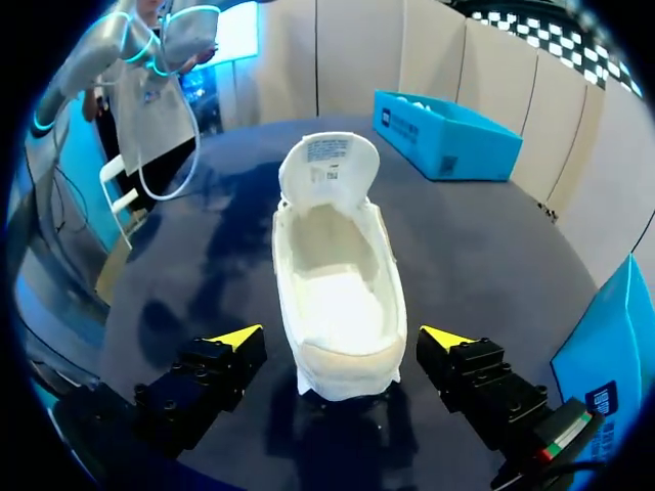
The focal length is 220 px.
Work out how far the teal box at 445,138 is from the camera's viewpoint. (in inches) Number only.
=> 13.4
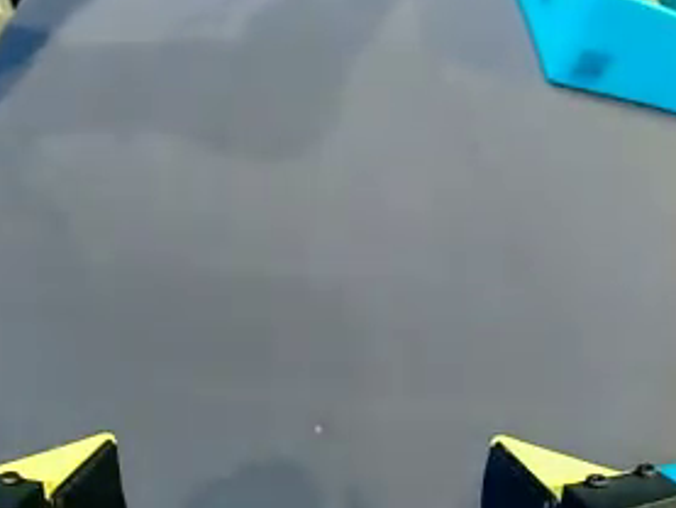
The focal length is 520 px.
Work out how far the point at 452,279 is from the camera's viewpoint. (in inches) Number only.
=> 15.8
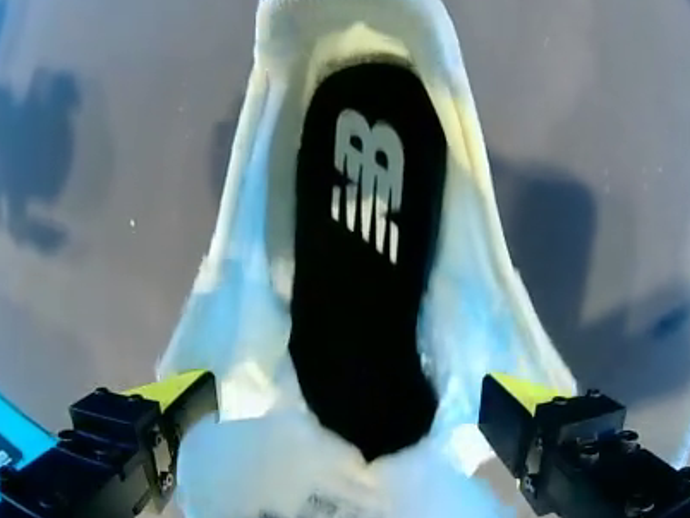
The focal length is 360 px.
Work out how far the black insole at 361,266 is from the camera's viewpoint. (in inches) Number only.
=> 5.9
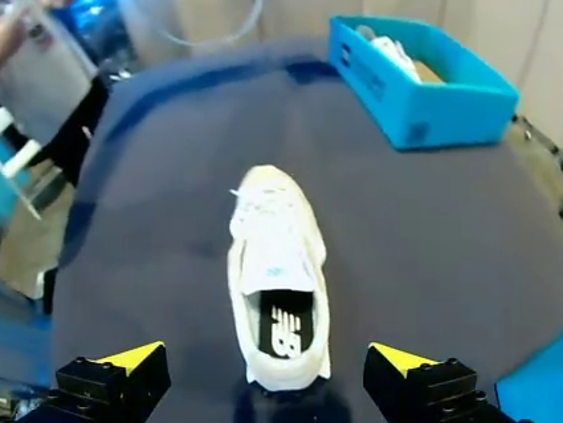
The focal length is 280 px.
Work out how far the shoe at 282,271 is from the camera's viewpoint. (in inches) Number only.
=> 9.6
